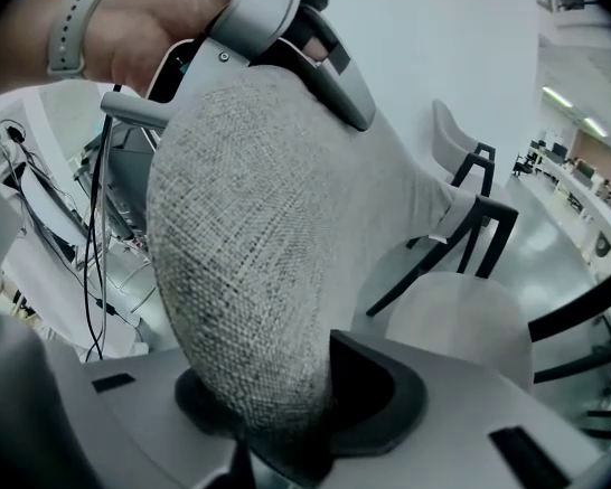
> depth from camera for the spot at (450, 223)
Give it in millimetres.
About 293 mm
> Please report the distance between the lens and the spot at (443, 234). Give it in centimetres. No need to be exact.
About 32 cm
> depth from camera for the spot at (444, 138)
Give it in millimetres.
About 530 mm
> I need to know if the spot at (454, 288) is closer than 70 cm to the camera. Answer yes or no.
Yes
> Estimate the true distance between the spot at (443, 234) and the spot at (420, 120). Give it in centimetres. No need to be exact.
About 87 cm
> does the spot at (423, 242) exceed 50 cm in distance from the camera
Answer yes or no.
Yes
